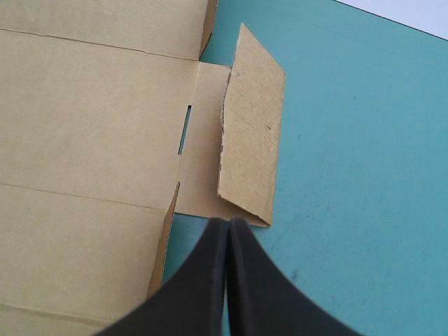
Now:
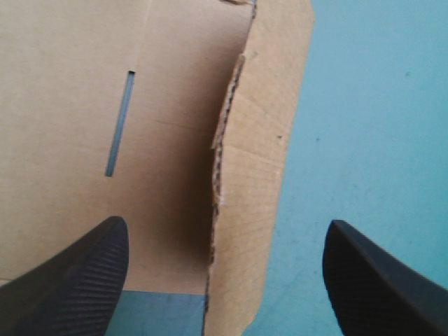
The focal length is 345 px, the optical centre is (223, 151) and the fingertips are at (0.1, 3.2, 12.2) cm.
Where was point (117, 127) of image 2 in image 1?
[183, 132]
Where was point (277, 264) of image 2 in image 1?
[281, 209]
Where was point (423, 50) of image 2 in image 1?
[363, 83]
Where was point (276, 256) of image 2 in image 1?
[279, 204]
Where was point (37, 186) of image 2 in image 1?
[146, 159]
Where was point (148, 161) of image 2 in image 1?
[199, 147]
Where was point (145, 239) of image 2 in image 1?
[199, 187]
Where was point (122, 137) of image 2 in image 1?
[185, 136]
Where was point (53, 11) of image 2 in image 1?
[153, 83]
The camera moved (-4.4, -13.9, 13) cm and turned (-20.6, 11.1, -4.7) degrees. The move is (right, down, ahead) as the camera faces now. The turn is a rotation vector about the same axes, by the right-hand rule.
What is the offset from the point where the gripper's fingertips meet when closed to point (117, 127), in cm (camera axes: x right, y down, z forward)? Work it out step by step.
Match in image 1: (183, 132)
Lens distortion: small
Without the rotation = (183, 132) rotated by (20.6, -11.1, 4.7) degrees = (112, -12)
Disparity in y = -12 - 127 = -139 px
Pixels from centre = -12 - 151 = -163 px
Depth = (focal length × move down - pixels from centre × move ahead) / disparity = (345 × (-13.9) - (-163) × 13) / (-139) = (-4795.5 - (-2119)) / (-139) = -2676.5 / (-139) = 19.3 cm
Right of the camera = (x - centre x) × depth / focal length = (117 - 223) × 19.3 / 345 = -5.9 cm
Down from the camera = (y - centre y) × depth / focal length = (127 - 151) × 19.3 / 345 = -1.3 cm
Offset = (right, down, depth) - fingertips = (-5.9, -1.3, 19.3) - (0.1, 3.2, 12.2) = (-6.0, -4.5, 7.1) cm
Between the fingers? no
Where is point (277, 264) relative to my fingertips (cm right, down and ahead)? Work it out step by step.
Match in image 1: (281, 209)
Lens distortion: small
Without the rotation = (281, 209) rotated by (20.6, -11.1, 4.7) degrees = (213, 85)
Disparity in y = 85 - 264 = -179 px
Pixels from centre = 85 - 151 = -66 px
Depth = (focal length × move down - pixels from centre × move ahead) / disparity = (345 × (-13.9) - (-66) × 13) / (-179) = (-4795.5 - (-858)) / (-179) = -3937.5 / (-179) = 22.0 cm
Right of the camera = (x - centre x) × depth / focal length = (277 - 223) × 22.0 / 345 = 3.4 cm
Down from the camera = (y - centre y) × depth / focal length = (264 - 151) × 22.0 / 345 = 7.2 cm
Offset = (right, down, depth) - fingertips = (3.4, 7.2, 22.0) - (0.1, 3.2, 12.2) = (3.3, 4.0, 9.8) cm
Between the fingers? no
